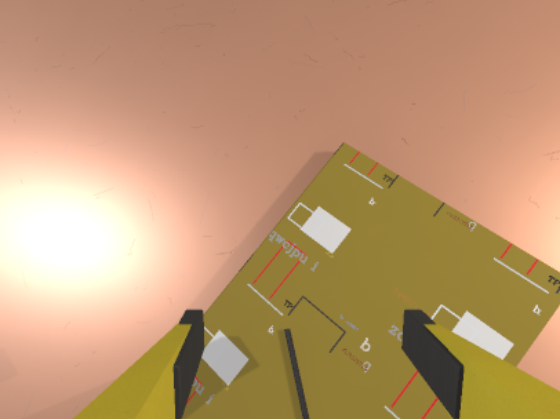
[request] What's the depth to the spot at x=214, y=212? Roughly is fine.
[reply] 10 inches
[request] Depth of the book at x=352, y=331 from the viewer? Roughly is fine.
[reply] 8 inches
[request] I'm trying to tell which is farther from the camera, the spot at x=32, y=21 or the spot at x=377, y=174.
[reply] the spot at x=32, y=21
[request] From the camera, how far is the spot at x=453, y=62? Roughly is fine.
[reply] 10 inches
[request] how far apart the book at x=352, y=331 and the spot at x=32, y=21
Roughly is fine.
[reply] 18 inches
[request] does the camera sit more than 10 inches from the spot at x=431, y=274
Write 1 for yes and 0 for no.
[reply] 0
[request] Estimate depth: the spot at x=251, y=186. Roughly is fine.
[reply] 10 inches
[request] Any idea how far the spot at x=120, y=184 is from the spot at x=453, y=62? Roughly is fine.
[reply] 11 inches
